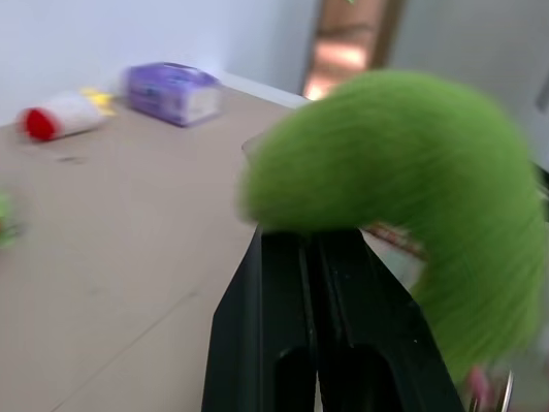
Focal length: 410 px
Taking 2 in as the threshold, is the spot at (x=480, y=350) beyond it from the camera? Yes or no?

yes

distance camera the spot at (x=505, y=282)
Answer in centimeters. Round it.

7 cm

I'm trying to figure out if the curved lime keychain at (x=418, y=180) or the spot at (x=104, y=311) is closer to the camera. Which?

the curved lime keychain at (x=418, y=180)

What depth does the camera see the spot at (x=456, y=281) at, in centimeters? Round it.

7 cm

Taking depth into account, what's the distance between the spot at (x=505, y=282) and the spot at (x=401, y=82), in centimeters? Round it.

4 cm

